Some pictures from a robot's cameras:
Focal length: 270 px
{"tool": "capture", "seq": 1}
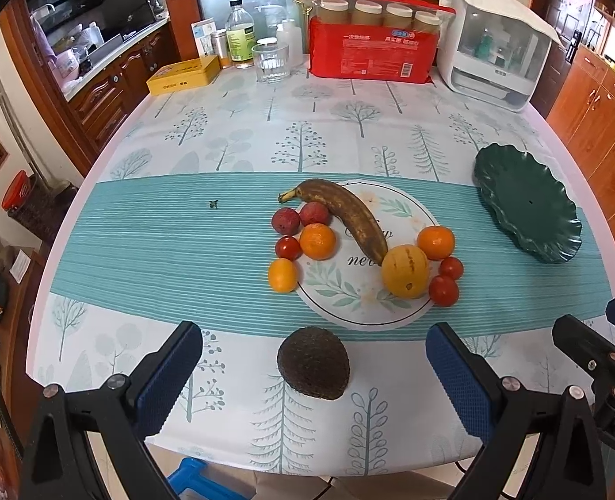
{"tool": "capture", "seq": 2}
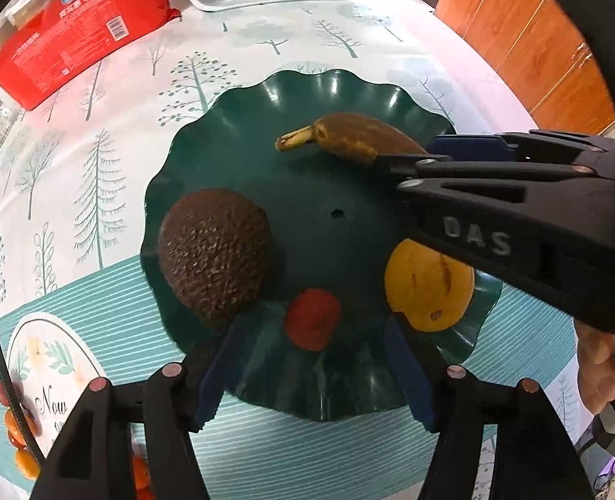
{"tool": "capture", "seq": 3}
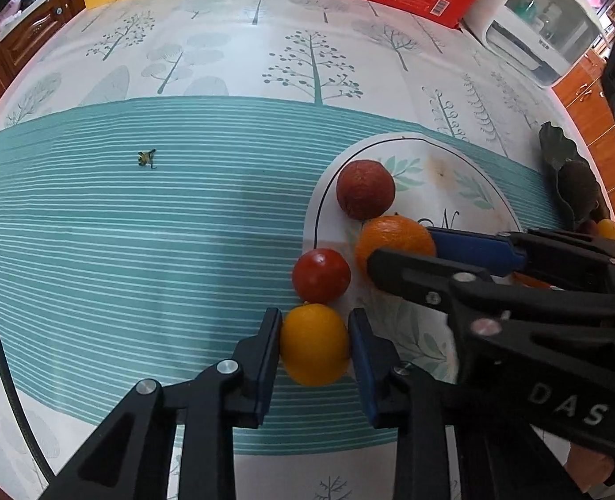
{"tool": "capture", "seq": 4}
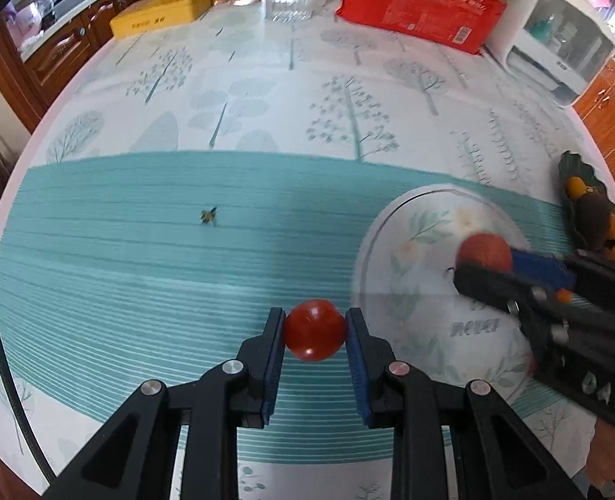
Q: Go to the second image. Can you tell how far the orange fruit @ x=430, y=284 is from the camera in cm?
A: 12.0
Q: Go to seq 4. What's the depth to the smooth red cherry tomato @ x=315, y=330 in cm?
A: 10.9
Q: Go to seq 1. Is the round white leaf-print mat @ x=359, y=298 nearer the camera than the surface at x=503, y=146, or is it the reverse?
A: round white leaf-print mat @ x=359, y=298
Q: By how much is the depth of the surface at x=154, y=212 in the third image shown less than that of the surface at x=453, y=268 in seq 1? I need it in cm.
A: 13.5
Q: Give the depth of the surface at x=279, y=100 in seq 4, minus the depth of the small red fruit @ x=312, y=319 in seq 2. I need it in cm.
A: 10.5
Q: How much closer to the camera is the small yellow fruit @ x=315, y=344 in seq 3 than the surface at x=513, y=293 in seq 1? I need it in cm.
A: 17.2
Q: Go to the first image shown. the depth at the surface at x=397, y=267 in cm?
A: 25.3
